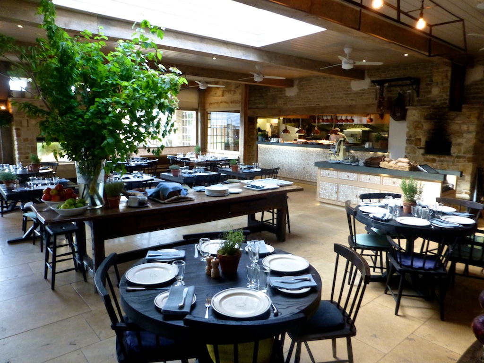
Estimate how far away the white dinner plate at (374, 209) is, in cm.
387.5
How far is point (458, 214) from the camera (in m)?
3.82
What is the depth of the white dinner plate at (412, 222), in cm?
346.9
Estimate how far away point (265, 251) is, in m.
2.57
